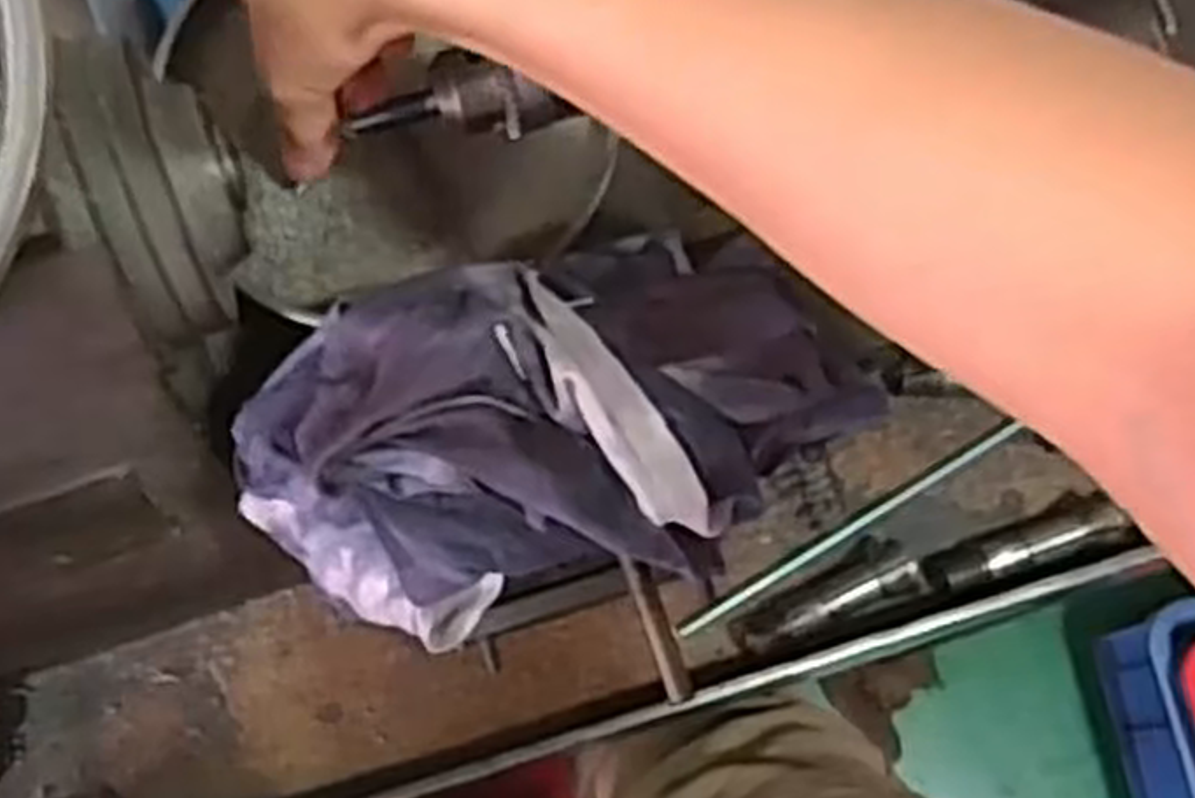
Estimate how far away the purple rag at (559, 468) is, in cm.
38.4
